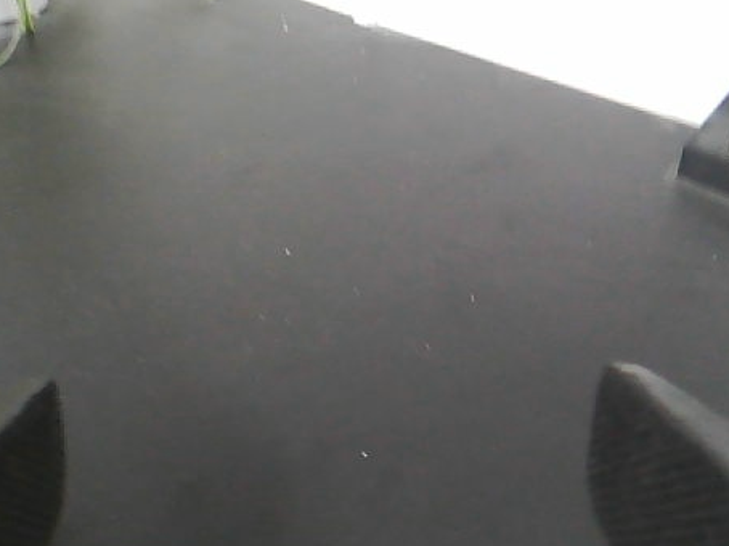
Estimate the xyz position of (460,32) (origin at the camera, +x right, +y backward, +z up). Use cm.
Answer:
(9.8, -80.2, 24.6)

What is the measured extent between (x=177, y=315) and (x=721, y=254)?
1.032 ft

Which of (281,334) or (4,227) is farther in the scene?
(4,227)

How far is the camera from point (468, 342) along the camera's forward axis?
404mm

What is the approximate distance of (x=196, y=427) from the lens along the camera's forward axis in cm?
35.3

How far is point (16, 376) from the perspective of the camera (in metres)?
0.382

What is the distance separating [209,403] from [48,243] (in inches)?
7.63

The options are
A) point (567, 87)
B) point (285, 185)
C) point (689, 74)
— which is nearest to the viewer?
point (285, 185)

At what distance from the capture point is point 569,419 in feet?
1.186

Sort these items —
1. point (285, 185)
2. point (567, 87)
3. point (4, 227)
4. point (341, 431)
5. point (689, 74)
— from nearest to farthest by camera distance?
point (341, 431) → point (4, 227) → point (285, 185) → point (689, 74) → point (567, 87)

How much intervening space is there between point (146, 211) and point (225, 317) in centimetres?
13.9

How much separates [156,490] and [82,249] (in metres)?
0.209

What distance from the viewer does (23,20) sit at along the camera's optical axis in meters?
0.852

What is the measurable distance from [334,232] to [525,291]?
12.7cm

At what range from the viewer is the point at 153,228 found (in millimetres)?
503

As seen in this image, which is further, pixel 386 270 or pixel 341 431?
pixel 386 270

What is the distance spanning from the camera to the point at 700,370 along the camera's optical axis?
1.273ft

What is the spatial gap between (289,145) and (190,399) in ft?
0.956

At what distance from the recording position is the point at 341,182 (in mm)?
558

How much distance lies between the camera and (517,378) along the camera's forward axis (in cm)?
38.2

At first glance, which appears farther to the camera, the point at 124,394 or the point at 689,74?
the point at 689,74

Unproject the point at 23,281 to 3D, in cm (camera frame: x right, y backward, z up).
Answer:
(-19.8, -45.1, -0.5)

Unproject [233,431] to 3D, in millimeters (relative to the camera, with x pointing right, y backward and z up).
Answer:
(-58, -351, -70)
